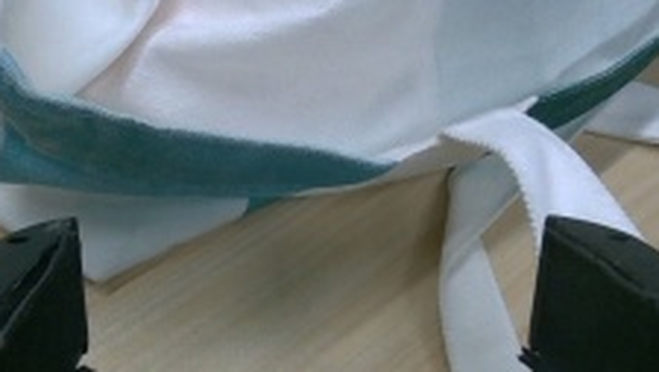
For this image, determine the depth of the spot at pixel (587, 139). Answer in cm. 23cm.
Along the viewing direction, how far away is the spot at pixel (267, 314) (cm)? 18cm.
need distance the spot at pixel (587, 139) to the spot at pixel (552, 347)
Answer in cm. 15cm.
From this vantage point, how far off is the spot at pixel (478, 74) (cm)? 19cm.
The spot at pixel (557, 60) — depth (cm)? 21cm.
